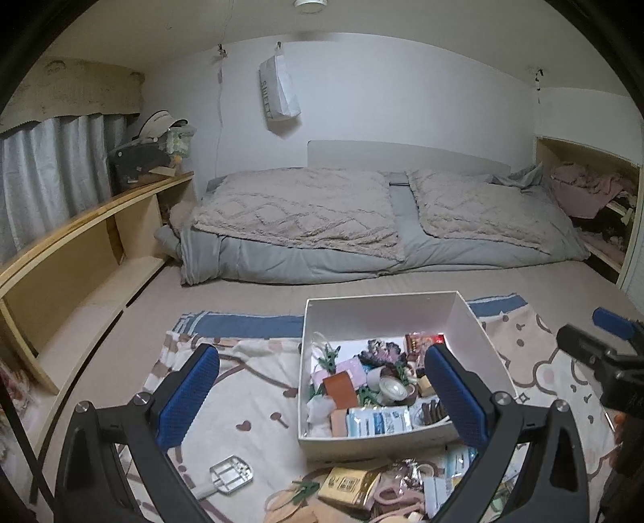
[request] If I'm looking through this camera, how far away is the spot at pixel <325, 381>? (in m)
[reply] 0.393
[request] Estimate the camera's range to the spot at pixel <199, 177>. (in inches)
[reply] 40.7
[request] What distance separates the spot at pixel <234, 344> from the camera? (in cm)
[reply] 48.0
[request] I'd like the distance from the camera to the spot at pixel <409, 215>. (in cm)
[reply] 90.9
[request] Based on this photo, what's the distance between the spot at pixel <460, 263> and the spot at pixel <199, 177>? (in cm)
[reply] 119.9
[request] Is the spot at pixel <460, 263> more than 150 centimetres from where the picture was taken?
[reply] nope
